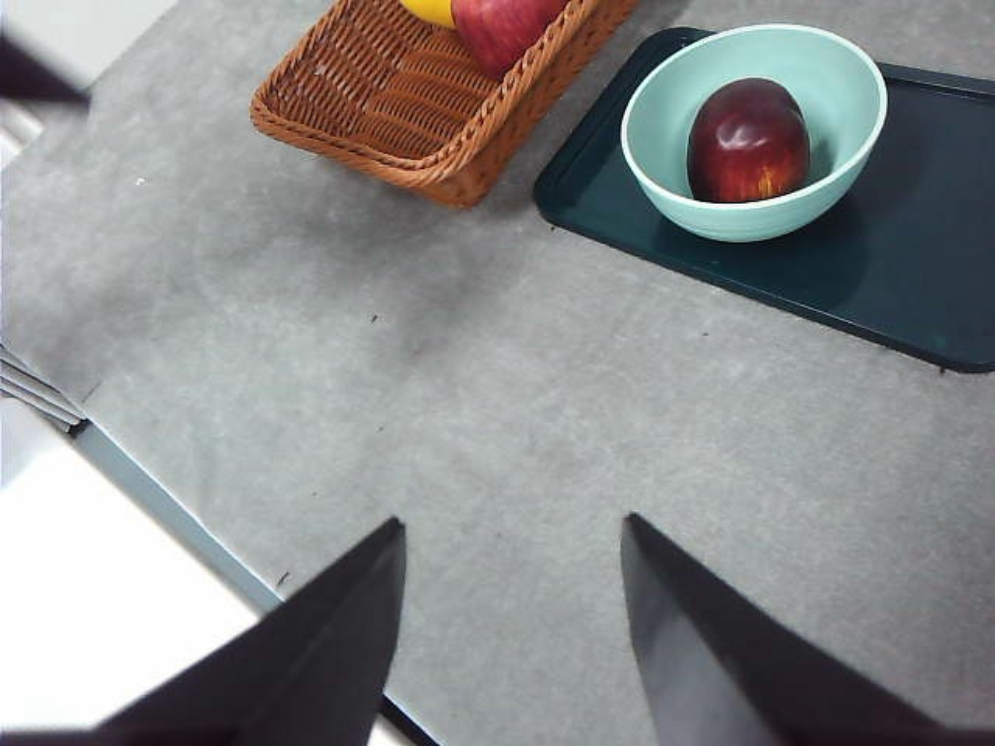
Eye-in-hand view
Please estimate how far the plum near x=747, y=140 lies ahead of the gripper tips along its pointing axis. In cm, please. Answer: Around 24.0 cm.
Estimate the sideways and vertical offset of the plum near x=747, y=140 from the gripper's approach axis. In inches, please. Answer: Right by 4.3 in, up by 2.1 in.
